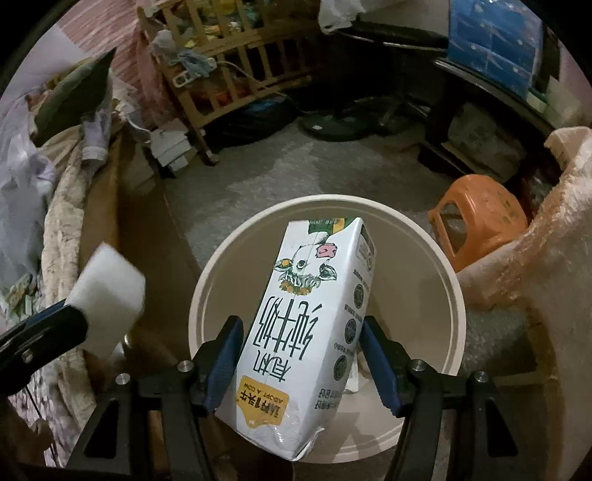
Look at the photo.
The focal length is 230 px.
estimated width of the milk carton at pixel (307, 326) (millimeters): 49
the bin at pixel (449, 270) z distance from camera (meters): 0.185
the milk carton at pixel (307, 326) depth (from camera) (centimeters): 8.8
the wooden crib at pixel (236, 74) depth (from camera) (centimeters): 66.7
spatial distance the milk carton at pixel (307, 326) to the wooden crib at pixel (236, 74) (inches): 39.7
